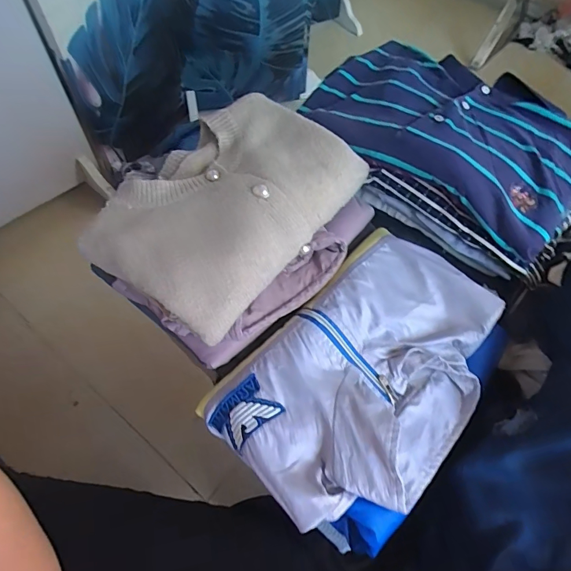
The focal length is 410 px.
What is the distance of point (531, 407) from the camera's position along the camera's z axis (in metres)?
0.402

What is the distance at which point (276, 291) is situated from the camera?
0.433m

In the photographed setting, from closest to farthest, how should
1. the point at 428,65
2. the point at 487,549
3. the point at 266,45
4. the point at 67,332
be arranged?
the point at 487,549
the point at 428,65
the point at 67,332
the point at 266,45

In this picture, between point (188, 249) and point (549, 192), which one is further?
point (549, 192)

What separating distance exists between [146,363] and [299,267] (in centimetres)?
65.4

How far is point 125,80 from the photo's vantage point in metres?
1.074

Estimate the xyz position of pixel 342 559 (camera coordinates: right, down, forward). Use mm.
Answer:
(55, 265, 390)

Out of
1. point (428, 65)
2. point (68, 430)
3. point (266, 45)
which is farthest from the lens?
point (266, 45)

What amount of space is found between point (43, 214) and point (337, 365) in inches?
40.22

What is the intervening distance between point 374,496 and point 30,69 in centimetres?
111.9

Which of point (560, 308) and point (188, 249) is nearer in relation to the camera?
point (188, 249)

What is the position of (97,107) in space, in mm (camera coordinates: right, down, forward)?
(-486, -459, 1076)

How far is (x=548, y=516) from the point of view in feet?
1.123

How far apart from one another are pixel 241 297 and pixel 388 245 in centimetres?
19.8

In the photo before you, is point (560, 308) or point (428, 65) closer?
point (560, 308)

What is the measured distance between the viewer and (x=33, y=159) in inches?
43.68

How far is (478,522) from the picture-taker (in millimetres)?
366

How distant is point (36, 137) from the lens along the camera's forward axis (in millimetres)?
1065

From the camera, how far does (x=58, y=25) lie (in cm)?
95.1

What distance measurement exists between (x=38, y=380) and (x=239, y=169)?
0.812 metres

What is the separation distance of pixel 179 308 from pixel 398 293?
9.27 inches

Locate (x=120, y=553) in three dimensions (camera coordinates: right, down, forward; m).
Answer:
(-0.168, 0.273, 0.416)

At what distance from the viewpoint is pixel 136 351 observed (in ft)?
3.209
